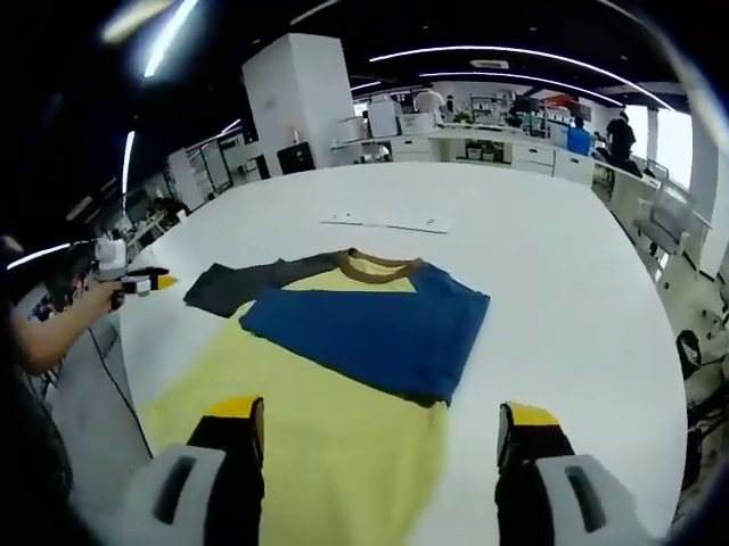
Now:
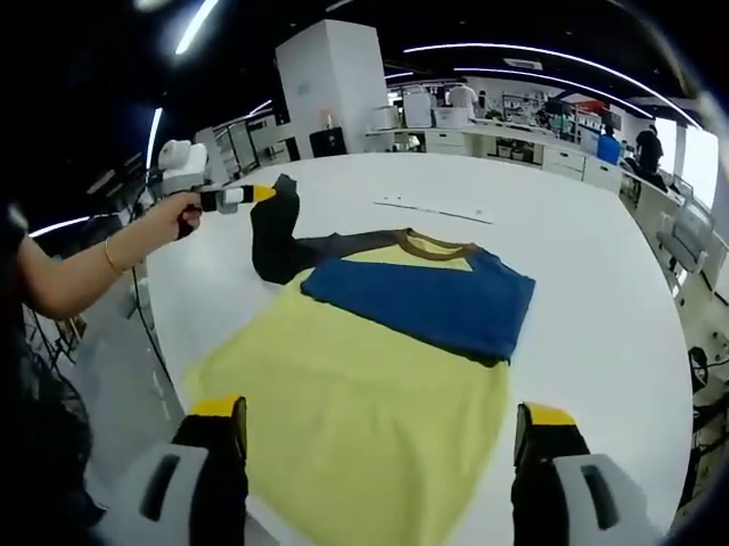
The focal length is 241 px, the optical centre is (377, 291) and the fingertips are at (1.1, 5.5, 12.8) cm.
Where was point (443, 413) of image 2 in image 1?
[372, 461]
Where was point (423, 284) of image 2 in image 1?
[360, 312]
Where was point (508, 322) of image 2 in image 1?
[451, 352]
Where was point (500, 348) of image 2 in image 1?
[438, 386]
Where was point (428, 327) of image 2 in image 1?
[361, 362]
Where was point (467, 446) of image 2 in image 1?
[398, 496]
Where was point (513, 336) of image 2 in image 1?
[455, 369]
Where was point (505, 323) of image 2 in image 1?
[447, 354]
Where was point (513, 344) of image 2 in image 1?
[455, 378]
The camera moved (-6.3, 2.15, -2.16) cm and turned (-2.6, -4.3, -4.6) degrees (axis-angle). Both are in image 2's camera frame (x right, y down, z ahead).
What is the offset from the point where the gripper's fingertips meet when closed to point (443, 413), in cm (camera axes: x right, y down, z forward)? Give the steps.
In image 1: (372, 461)
Lens distortion: too large to triangulate
Depth ≈ 19.3 cm
Right of the camera ≈ 6.0 cm
Down from the camera ≈ 11.1 cm
Offset = (right, down, depth) − fingertips = (6.0, 11.1, 19.3) − (1.1, 5.5, 12.8) = (4.9, 5.6, 6.5) cm
Between the fingers? no
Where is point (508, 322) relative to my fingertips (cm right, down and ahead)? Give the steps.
In image 1: (451, 352)
Lens distortion: too large to triangulate
Depth ≈ 24.5 cm
Right of the camera ≈ 15.0 cm
Down from the camera ≈ 3.6 cm
Offset = (right, down, depth) − fingertips = (15.0, 3.6, 24.5) − (1.1, 5.5, 12.8) = (13.9, -1.9, 11.7) cm
Between the fingers? no
